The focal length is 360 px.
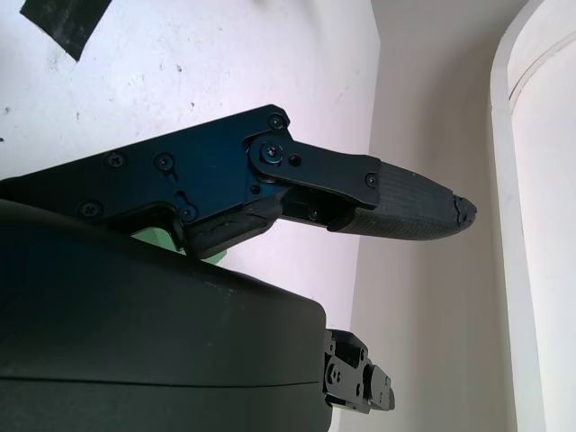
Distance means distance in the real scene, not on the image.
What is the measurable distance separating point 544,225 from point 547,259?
0.085 meters

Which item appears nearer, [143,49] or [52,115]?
[52,115]

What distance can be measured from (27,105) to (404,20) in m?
1.104

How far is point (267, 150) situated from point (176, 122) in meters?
0.198

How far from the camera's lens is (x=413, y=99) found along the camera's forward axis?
3.524ft

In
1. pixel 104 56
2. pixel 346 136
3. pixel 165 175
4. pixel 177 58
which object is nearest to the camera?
pixel 165 175

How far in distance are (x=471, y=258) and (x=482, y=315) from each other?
0.131 m

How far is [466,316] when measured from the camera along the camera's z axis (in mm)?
773

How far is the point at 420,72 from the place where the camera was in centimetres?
107.4

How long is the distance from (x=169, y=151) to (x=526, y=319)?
2.311ft

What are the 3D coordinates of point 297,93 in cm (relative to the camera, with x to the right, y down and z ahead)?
(0.2, -15.9, 45.6)

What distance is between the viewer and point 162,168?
0.261 feet

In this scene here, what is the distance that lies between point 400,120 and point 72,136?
0.999 metres

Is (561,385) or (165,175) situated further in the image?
(561,385)

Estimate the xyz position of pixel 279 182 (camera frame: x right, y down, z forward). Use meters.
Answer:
(-0.004, -0.008, 0.087)

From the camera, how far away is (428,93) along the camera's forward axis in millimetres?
1091

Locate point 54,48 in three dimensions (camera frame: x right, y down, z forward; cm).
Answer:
(-12.3, -8.6, 17.9)

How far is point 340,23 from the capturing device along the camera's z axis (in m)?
0.629

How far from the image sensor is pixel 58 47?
0.181 meters

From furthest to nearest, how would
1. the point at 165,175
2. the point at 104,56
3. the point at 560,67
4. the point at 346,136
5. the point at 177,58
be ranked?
1. the point at 560,67
2. the point at 346,136
3. the point at 177,58
4. the point at 104,56
5. the point at 165,175

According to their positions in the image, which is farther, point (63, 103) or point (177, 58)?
point (177, 58)

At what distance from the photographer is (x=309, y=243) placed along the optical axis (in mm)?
496

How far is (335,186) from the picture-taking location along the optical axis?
0.291 ft
